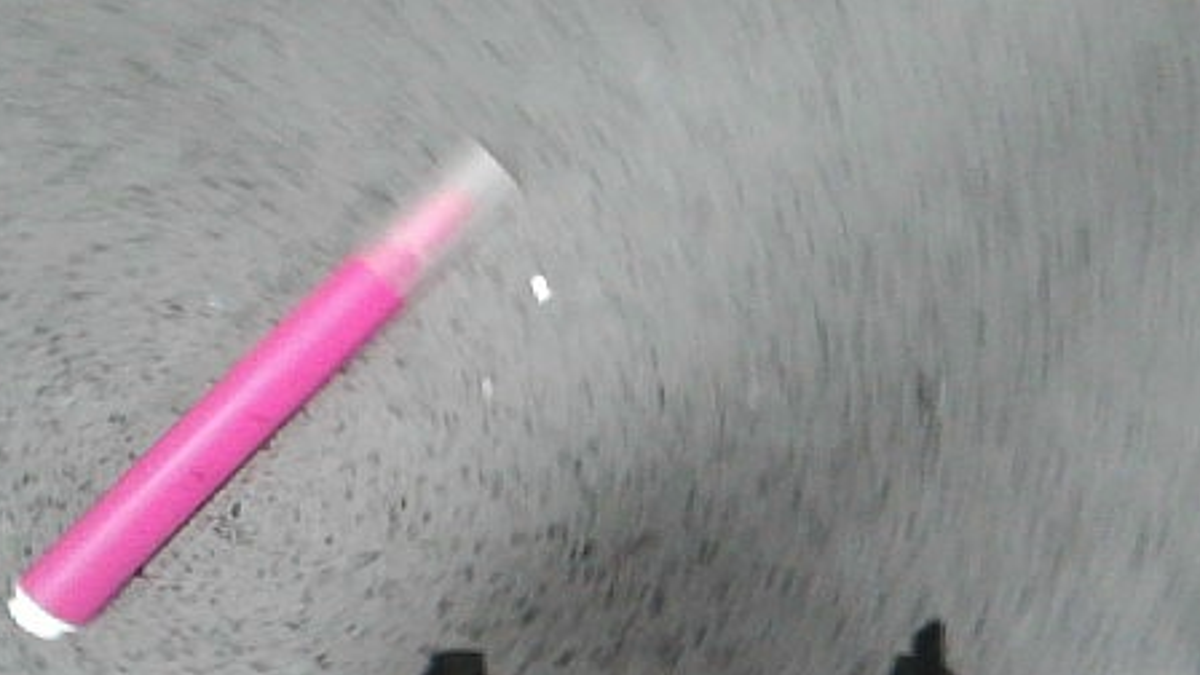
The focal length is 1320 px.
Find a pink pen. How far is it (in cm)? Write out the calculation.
Location: (188, 464)
Opposite edges: (24, 629), (493, 159)
Size in pixels = sqrt((493 - 24)^2 + (629 - 159)^2) = 664 px
Physical size: about 13.4 cm
Distance = focal length * physical size / size in pixels = 1320 * 13.4 / 664 = 26.6 cm
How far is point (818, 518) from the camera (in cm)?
24.8
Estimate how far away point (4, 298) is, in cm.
28.6
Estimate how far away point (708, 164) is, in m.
0.27
